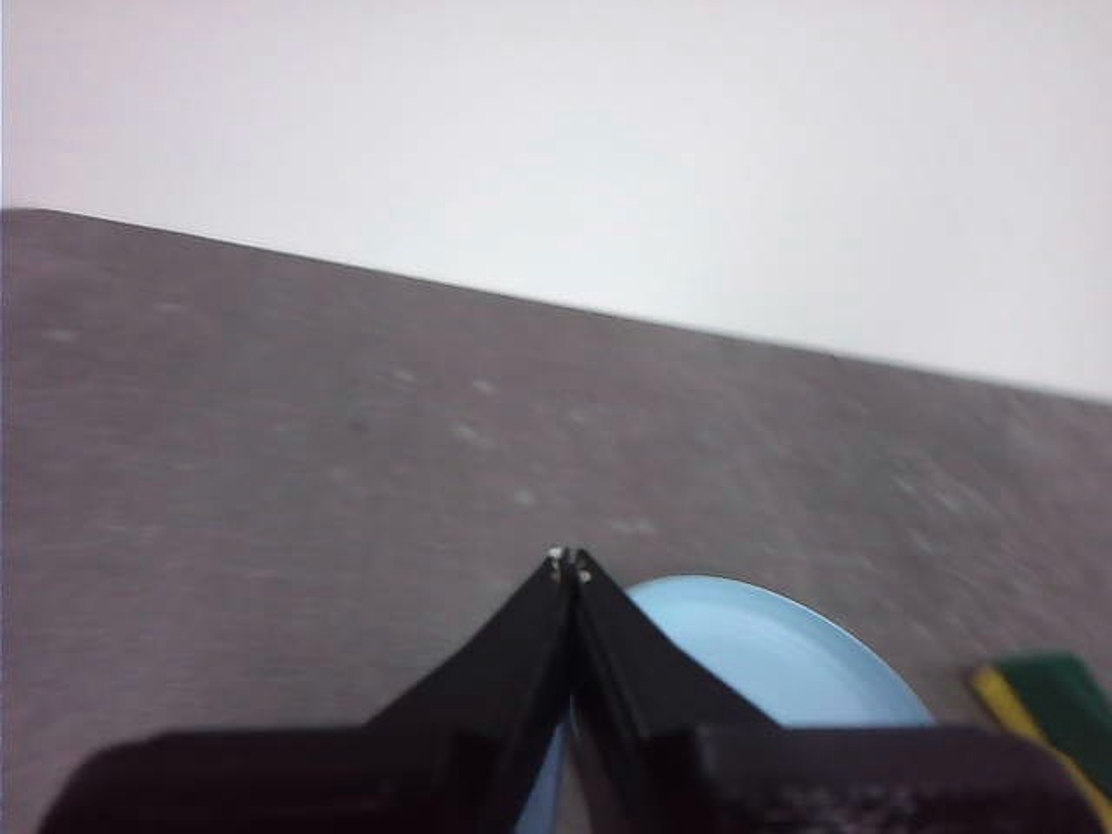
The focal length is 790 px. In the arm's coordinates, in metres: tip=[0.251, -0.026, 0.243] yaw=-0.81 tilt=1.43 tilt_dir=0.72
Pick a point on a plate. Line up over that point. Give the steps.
Plate: at (765, 652)
Where the gripper would land: below the picture
Error right in the picture ≈ 0.177 m
Error up in the picture ≈ 0.241 m
Picture right, in the arm's axes = (cos(yaw), sin(yaw)) = (cos(-0.81), sin(-0.81)) = (0.689, -0.724)
Picture up, in the arm's axes = (-sin(yaw), cos(yaw)) = (0.724, 0.689)
Move = error right × picture right + error up × picture up = 0.177 × (0.689, -0.724) + 0.241 × (0.724, 0.689) = (0.296, 0.038) m
New position = tip + move = (0.251, -0.026) + (0.296, 0.038) = (0.547, 0.012) m
Length of the move = √(0.296² + 0.038²) = 0.298 m
Lined up before moving (within 0.02 m)? 0.298 ≥ 0.02, so no
